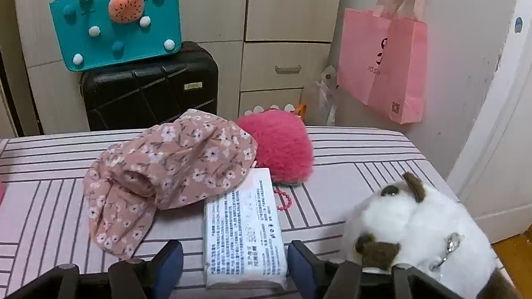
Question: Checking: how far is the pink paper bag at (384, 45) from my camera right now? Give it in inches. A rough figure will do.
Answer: Close to 27 inches.

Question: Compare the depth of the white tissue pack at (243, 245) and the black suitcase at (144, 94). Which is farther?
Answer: The farther one is the black suitcase.

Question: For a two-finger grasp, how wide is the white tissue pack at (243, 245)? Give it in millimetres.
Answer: About 40 millimetres, judging by the image.

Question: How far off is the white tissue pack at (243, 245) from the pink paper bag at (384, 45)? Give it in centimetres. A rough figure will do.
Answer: About 77 centimetres apart.

